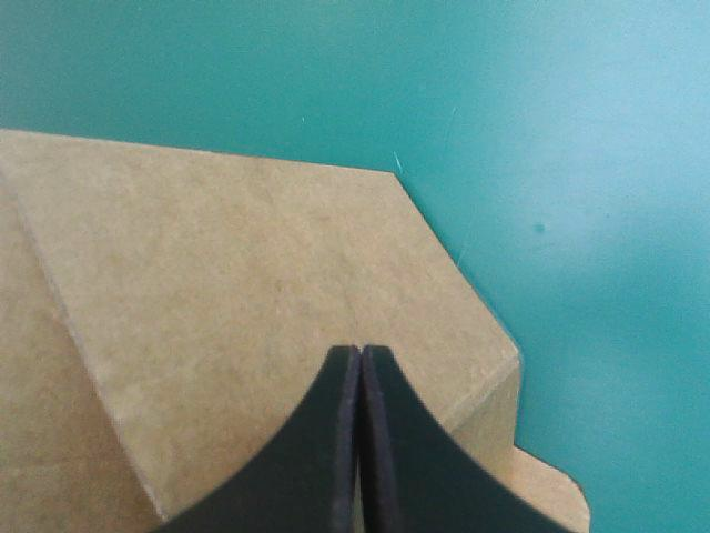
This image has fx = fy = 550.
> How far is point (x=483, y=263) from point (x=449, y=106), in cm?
Straight line: 7.5 cm.
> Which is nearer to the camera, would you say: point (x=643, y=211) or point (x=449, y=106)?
Looks like point (x=643, y=211).
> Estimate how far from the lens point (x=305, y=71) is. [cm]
About 29.8 cm from the camera.
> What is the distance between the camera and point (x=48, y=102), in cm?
Its depth is about 41.6 cm.
